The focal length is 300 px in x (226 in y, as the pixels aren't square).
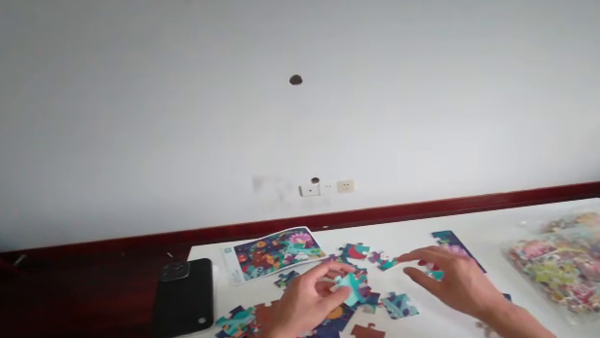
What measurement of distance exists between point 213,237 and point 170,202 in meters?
0.41

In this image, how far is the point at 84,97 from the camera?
4.524 feet

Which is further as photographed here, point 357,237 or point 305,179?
point 305,179

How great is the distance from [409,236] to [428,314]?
20.7 cm

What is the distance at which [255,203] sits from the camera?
1560 millimetres

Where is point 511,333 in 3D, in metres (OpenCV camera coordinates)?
(0.238, 0.240, 0.270)

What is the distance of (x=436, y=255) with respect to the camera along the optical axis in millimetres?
366

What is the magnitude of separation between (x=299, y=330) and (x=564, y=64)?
5.307 ft

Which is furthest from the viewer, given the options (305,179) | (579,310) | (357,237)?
(305,179)

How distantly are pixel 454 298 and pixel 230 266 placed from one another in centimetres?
39.7

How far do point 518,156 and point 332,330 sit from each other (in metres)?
1.45

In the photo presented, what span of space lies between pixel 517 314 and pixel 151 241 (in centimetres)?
212.4

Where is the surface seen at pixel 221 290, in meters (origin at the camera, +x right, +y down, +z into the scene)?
(-0.135, 0.274, 0.490)

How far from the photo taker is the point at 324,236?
1.934 feet

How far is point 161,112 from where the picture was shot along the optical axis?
1.38 meters

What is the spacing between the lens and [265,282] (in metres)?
0.49

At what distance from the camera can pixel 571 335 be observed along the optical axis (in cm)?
32.1

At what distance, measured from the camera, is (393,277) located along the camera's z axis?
1.495 ft

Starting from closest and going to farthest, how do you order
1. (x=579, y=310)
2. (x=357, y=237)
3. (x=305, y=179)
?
1. (x=579, y=310)
2. (x=357, y=237)
3. (x=305, y=179)

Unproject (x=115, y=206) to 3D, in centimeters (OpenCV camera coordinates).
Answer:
(-91.4, 26.4, 161.9)

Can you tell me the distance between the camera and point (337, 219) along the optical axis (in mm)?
1622
